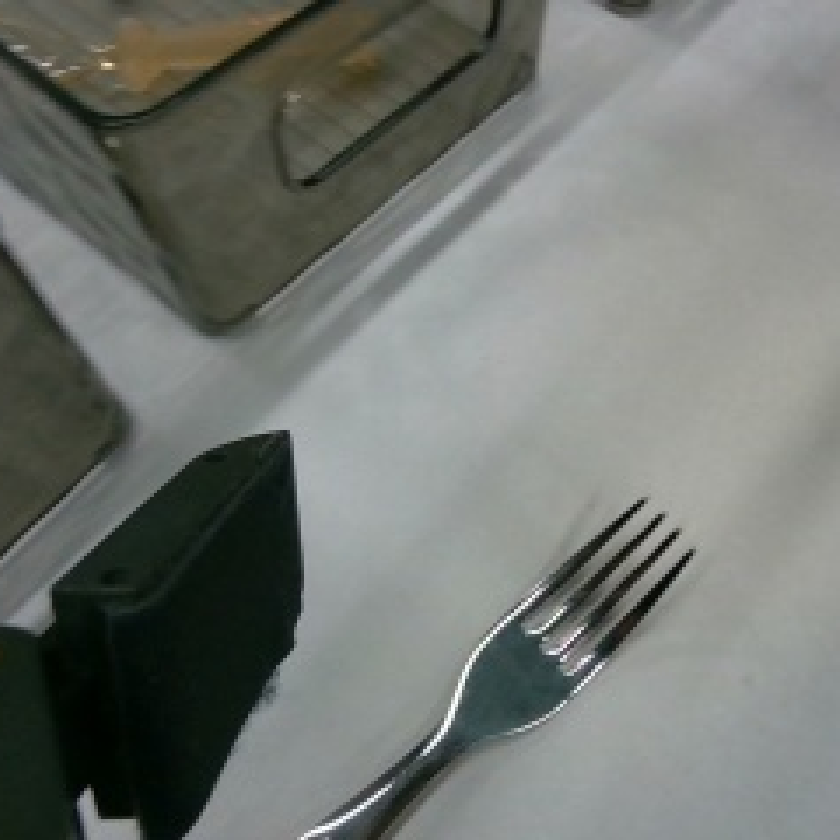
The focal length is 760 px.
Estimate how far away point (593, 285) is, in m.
0.23
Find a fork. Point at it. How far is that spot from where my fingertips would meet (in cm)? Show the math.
Where the fingertips would meet: pixel (585, 471), depth ≈ 11.4 cm
Fork: pixel (544, 652), depth ≈ 17.9 cm
Ahead = object depth − fingertip depth = 17.9 − 11.4 = 6.5 cm
Right of the fingertips ≈ -0.4 cm
Down from the fingertips ≈ 4.7 cm
Straight-line distance = √(ahead² + right² + down²) = √(6.5² + (-0.4)² + 4.7²) = 8.0 cm
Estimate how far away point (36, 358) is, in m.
0.15
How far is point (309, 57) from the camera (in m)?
0.17
